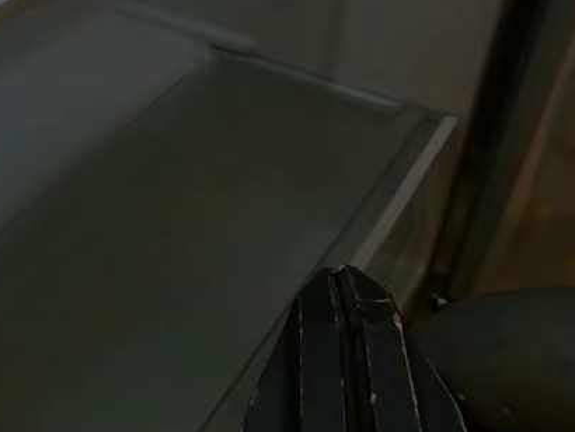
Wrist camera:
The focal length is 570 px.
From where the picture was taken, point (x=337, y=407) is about 72 mm away.
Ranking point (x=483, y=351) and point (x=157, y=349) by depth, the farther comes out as point (x=157, y=349).
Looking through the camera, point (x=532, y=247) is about 558 mm away.
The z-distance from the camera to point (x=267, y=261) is 424 mm.
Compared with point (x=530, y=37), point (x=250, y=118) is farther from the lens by 89 mm.
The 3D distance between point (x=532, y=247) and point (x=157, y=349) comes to 379 mm.
